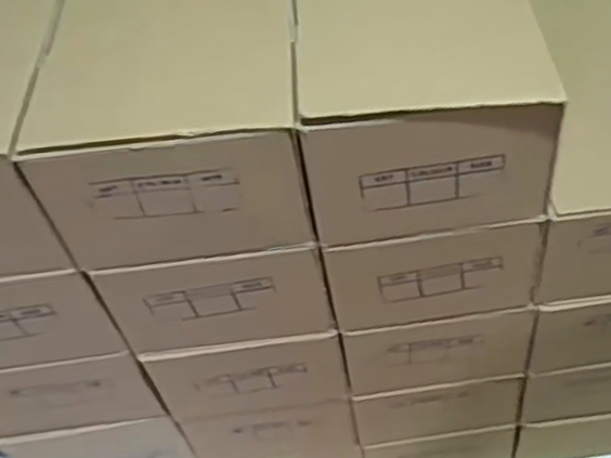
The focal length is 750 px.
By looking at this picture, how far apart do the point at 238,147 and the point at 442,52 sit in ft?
0.40

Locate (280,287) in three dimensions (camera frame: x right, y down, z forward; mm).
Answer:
(-14, 36, 485)

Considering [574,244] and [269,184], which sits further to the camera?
[574,244]

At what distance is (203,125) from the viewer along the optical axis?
0.38 m

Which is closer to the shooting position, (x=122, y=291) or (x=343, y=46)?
(x=343, y=46)

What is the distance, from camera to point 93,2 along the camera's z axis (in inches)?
18.24

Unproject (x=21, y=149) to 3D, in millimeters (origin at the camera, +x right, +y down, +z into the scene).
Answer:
(-139, -40, 392)

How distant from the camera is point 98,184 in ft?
1.34

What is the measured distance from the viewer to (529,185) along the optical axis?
418 mm

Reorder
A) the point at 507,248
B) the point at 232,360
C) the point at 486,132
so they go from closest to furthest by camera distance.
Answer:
1. the point at 486,132
2. the point at 507,248
3. the point at 232,360

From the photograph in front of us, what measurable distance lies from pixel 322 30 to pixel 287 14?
0.03 metres

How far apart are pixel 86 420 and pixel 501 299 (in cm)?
32.6

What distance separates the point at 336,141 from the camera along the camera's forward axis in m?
0.39

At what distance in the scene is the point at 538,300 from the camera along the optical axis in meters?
0.51

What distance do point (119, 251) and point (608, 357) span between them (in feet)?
1.23

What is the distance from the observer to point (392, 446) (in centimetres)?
68.7

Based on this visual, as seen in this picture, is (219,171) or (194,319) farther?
(194,319)

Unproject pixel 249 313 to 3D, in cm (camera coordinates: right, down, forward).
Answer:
(-3.4, 5.4, 50.5)

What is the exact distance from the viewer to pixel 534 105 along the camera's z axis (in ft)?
1.21

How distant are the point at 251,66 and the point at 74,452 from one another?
16.01 inches

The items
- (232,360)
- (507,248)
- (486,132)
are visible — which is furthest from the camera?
(232,360)

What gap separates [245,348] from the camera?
540mm

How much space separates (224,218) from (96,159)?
7.7cm
